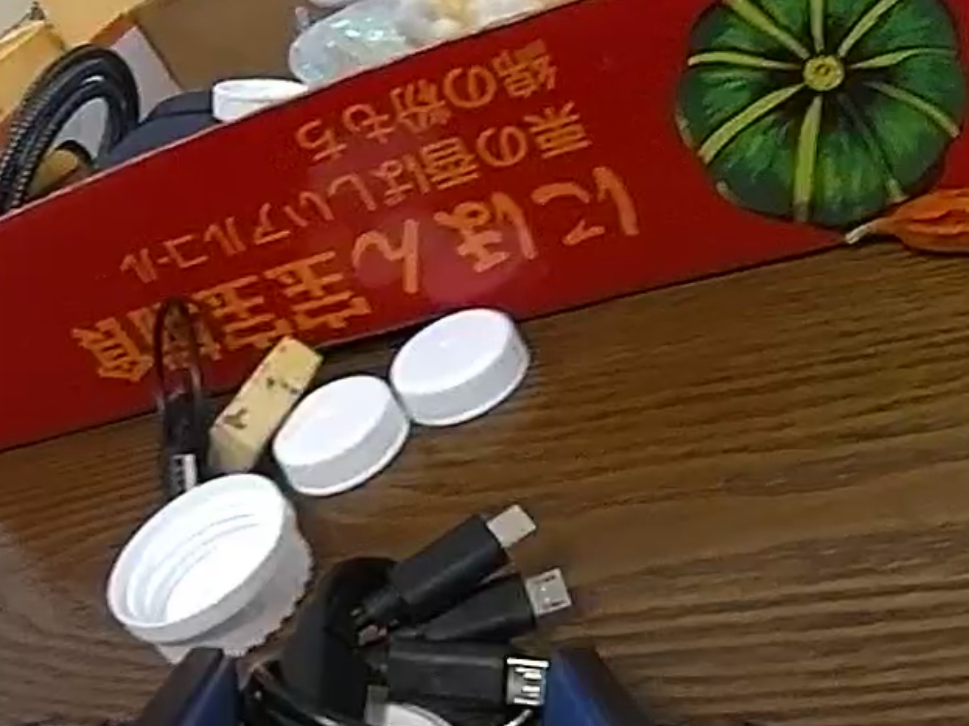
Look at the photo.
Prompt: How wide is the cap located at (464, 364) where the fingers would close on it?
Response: ~0.030 metres

